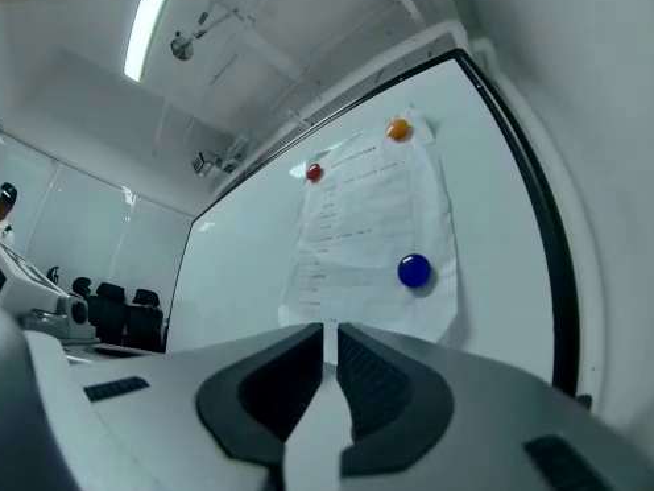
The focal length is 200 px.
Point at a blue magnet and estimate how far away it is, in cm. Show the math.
Location: (414, 273)
Edge pixels: (414, 254), (414, 287)
Apparent size = 287 - 254 = 33 px
Physical size: about 2.8 cm
Depth = focal length * physical size / apparent size = 200 * 2.8 / 33 = 17.0 cm
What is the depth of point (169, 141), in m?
2.47
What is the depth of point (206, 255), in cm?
58.4
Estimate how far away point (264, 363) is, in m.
0.07
